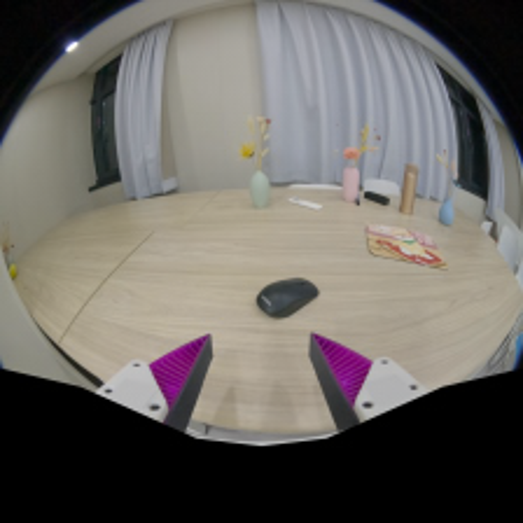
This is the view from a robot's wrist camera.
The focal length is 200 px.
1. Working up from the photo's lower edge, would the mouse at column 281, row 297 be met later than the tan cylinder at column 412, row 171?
no
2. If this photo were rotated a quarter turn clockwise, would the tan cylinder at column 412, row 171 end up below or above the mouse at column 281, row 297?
below
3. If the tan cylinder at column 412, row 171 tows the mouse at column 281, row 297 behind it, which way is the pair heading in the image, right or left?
right
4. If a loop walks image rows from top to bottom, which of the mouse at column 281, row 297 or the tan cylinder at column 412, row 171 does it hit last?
the mouse
